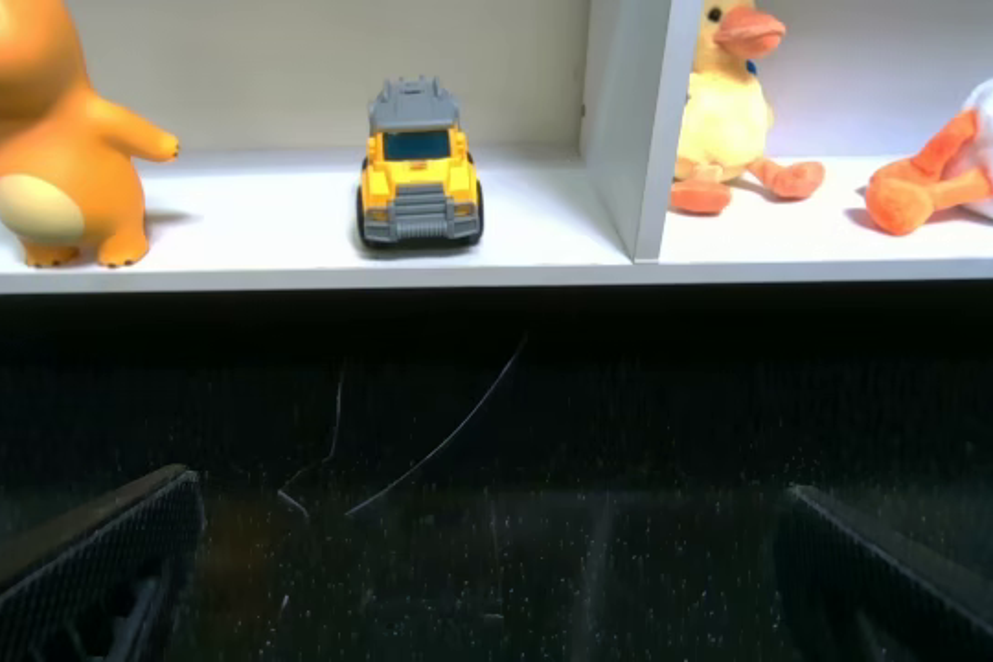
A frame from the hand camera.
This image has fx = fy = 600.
fingertip move to the yellow truck near 422,205:
Left: 3 cm; up: 0 cm; forward: 21 cm
forward gap from the gripper tips along the gripper's axis to the yellow plush duck near 729,118:
29 cm
up-down alignment to the yellow plush duck near 729,118, tool frame:
Up: 3 cm
the yellow plush duck near 729,118 sideways distance from gripper:
Right: 14 cm
